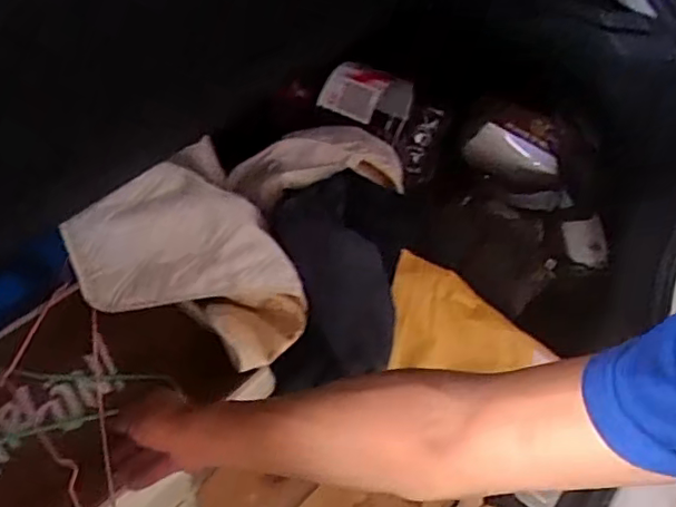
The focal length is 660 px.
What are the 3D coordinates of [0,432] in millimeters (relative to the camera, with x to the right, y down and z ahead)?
(-365, 194, 705)

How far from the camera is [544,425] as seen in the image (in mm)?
373

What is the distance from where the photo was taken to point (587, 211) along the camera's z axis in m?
1.10

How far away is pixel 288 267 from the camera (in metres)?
0.78

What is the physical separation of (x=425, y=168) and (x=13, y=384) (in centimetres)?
66.0

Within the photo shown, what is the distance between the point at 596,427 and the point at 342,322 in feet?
1.53

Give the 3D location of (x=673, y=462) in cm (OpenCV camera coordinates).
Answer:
(17.2, 10.8, 33.8)

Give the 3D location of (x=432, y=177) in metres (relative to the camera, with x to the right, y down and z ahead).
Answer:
(0.151, -0.121, 1.050)

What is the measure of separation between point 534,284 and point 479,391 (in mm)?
659

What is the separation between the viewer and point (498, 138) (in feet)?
3.47

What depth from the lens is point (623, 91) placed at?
3.143 ft

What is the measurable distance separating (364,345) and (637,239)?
0.59 meters

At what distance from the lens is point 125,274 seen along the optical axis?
0.77 meters

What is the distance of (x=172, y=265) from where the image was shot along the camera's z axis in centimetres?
77.2

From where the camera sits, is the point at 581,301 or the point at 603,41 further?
the point at 581,301

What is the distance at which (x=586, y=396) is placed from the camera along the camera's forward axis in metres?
0.36

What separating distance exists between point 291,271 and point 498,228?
44.4cm

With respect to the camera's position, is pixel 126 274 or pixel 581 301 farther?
pixel 581 301

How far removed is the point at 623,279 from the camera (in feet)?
3.85

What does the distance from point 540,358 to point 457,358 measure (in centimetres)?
11.5

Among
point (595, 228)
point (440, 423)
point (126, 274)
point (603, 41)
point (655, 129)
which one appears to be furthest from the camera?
point (595, 228)

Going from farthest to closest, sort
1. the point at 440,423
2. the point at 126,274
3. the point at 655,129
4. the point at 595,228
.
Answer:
the point at 595,228, the point at 655,129, the point at 126,274, the point at 440,423
